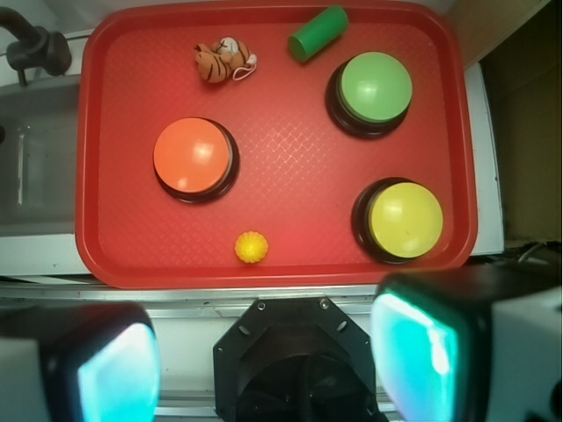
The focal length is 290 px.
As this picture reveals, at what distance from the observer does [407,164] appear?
305mm

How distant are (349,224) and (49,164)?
0.33 metres

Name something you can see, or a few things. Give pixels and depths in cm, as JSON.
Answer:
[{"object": "orange button", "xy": [192, 156], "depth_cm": 27.3}, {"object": "green cylinder", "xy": [318, 33], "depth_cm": 28.7}, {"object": "yellow corn toy", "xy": [252, 247], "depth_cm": 28.2}, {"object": "tray", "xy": [290, 168], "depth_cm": 30.3}, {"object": "pale green button", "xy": [376, 86], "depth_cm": 27.4}, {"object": "toy tiger", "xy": [221, 60], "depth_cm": 28.5}]

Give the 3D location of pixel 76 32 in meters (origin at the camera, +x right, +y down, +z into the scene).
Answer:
(-0.220, -0.212, 0.309)

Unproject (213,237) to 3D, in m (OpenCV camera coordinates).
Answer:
(-0.055, 0.023, 0.296)

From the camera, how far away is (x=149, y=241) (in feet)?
0.97

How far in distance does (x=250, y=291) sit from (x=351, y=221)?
4.97 inches

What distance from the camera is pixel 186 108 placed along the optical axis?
30.4cm

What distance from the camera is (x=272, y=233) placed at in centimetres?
29.8

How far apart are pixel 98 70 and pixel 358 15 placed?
0.29m

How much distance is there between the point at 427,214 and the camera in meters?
0.27

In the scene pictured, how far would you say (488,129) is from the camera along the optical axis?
0.31 metres

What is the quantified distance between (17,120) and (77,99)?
7.8cm

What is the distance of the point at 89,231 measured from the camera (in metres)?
0.29

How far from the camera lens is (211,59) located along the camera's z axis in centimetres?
28.0
